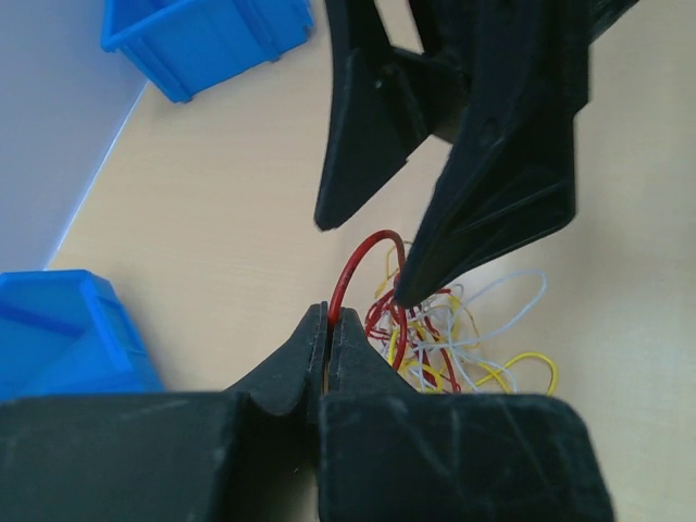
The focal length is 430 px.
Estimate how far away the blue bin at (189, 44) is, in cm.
51.4
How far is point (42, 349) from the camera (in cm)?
43.8
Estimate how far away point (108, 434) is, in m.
0.03
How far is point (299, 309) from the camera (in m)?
0.40
